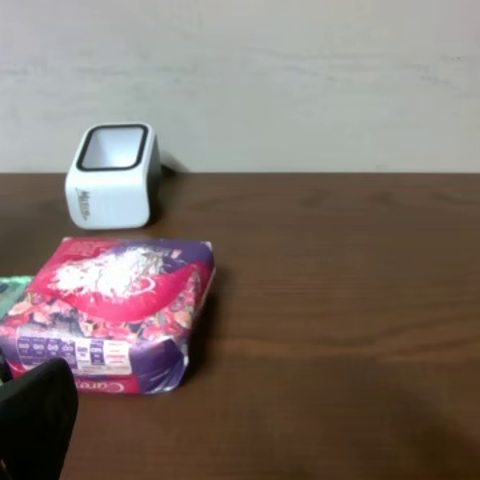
Q1. From the jaws, how far left or right is the pink pack at (102, 314)?
A1. Left: 12.0 centimeters.

Q2. How far past the fingertips, in the pointing direction, is the pink pack at (102, 314)?
A2. 15.9 centimeters.

